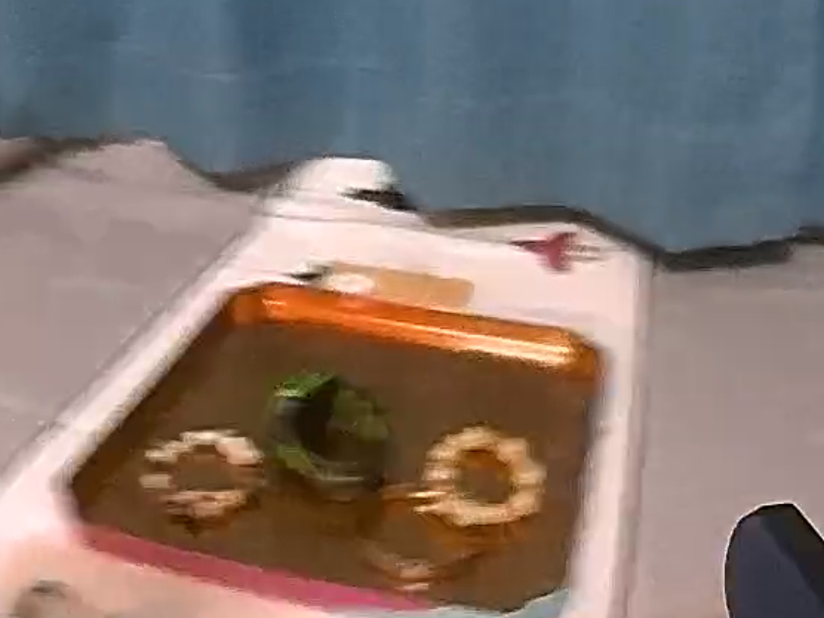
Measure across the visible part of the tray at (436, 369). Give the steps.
True size ~ 24.6 cm
Edge pixels: (127, 415), (582, 490)
Size in pixels = sqrt((582 - 127)**2 + (490 - 415)**2) = 461 px
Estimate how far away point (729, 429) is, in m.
0.474
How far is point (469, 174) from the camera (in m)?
0.703
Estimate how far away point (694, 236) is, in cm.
63.0
